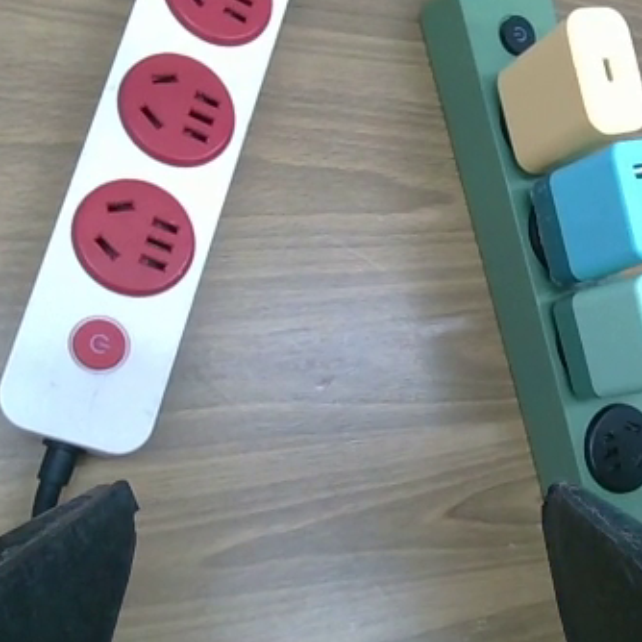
In the photo, the plug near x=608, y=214 appears, relative to the red power button, more to the right.
Sliding the red power button over to the plug would move it in the image in this vertical direction: up.
